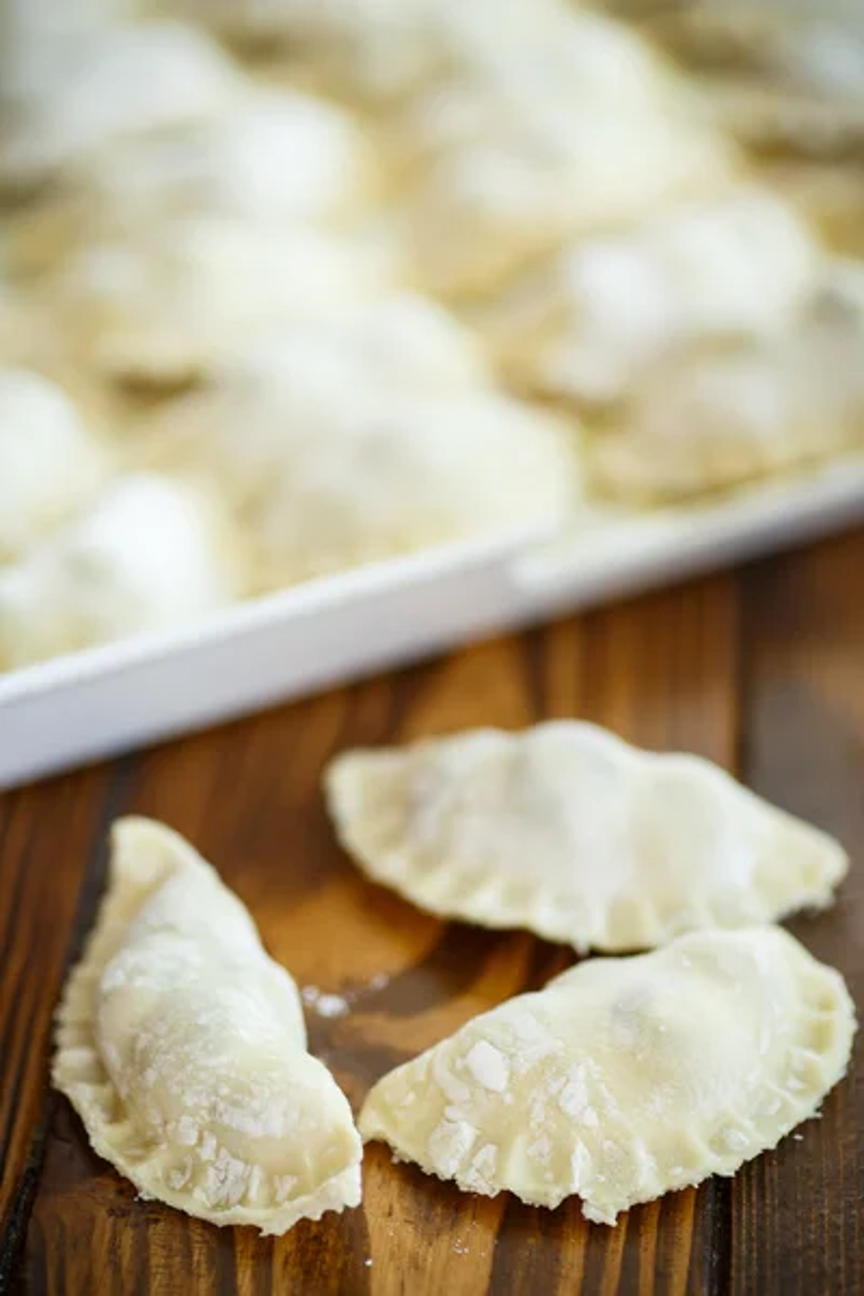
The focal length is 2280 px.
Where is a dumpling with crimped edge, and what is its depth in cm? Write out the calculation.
Pixel: (573, 834)
Edges: (331, 804), (845, 869)
Size in the image = √((845 - 331)² + (869 - 804)²) = 518 px
Real size ≈ 7.8 cm
Distance from the camera = focal length × real size / size in the image = 2280 × 7.8 / 518 = 34.3 cm
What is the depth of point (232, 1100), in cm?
29.6
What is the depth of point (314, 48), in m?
0.442
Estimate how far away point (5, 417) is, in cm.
37.3
